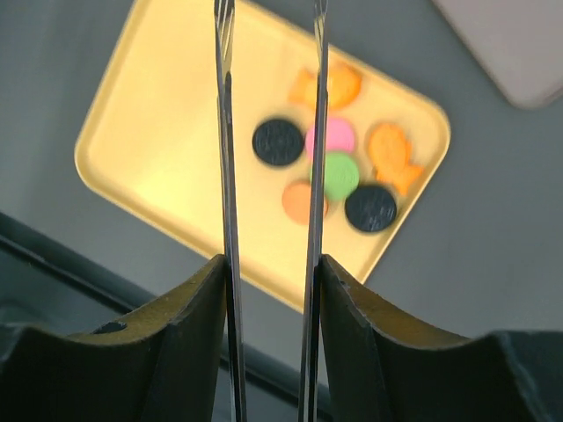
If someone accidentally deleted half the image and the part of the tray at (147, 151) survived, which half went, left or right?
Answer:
right
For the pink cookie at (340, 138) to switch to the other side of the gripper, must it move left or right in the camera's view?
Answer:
left
